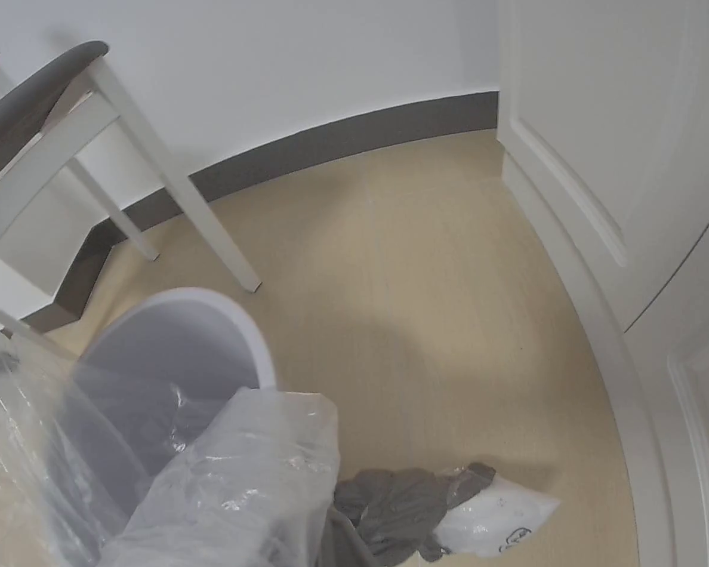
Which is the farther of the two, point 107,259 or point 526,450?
point 107,259

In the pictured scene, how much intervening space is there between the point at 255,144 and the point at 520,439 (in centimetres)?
76.8

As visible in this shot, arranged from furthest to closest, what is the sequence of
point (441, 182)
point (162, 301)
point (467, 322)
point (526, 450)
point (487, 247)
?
point (441, 182) > point (487, 247) > point (467, 322) > point (526, 450) > point (162, 301)

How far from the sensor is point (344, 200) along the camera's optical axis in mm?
647

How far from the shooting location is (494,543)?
0.20 m

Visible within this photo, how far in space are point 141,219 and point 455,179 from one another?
2.696ft

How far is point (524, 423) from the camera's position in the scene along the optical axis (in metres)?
0.32

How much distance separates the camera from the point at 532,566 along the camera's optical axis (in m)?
0.22

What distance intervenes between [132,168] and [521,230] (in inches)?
34.73

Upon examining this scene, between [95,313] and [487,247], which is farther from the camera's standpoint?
[95,313]

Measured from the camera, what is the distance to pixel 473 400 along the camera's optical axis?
35.2 centimetres

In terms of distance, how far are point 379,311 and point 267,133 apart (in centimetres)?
50.9

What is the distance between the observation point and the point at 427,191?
611mm

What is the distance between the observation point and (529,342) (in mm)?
385

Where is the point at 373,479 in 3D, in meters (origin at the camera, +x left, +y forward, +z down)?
(-0.023, 0.244, 0.176)

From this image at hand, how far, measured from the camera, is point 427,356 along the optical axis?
40.0cm

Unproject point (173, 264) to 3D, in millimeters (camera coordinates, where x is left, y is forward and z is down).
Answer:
(422, 661, -60)

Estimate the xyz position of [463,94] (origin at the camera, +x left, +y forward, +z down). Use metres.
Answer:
(-0.250, 0.655, -0.431)

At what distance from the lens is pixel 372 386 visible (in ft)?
1.27

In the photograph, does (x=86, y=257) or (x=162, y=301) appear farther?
(x=86, y=257)

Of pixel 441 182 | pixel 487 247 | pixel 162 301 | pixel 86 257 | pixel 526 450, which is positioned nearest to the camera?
pixel 162 301

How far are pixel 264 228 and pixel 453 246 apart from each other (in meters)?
0.39

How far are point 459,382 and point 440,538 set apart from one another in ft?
0.62
